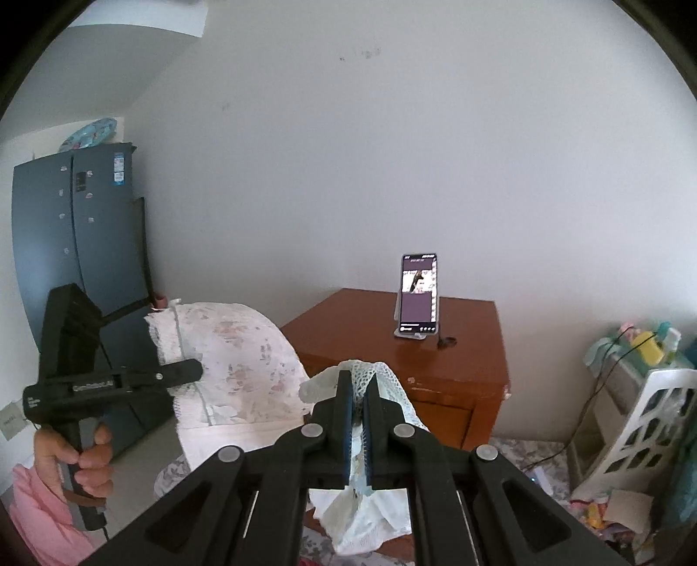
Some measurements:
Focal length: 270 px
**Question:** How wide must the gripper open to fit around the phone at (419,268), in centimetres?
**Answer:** The width across the phone at (419,268) works out to 7.4 centimetres.

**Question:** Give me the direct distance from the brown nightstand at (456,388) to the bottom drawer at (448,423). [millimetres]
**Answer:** Taking depth into account, the brown nightstand at (456,388) and the bottom drawer at (448,423) are 101 millimetres apart.

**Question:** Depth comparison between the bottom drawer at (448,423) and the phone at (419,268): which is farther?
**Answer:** Of the bottom drawer at (448,423) and the phone at (419,268), the one sitting further away is the phone.

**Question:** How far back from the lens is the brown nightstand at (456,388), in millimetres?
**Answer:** The brown nightstand at (456,388) appears at a camera distance of 381 millimetres.

